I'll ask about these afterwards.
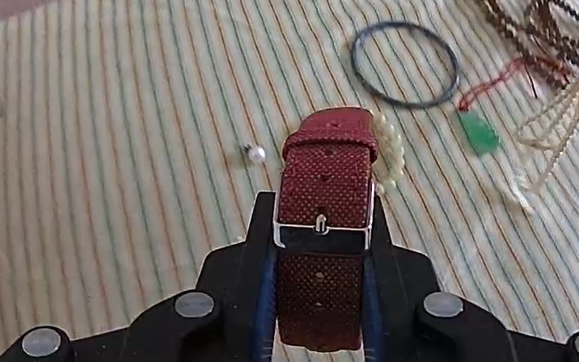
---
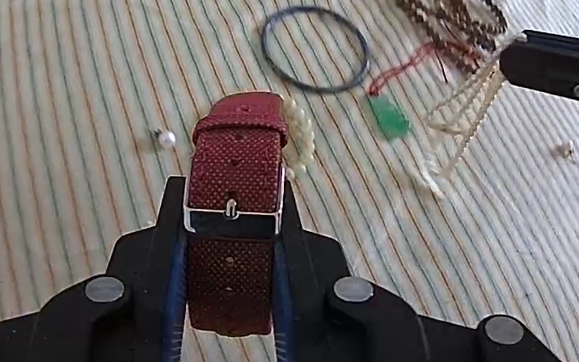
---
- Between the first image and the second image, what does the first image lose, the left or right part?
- Right.
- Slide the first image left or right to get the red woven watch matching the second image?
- Left.
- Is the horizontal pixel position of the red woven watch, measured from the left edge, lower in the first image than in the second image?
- No.
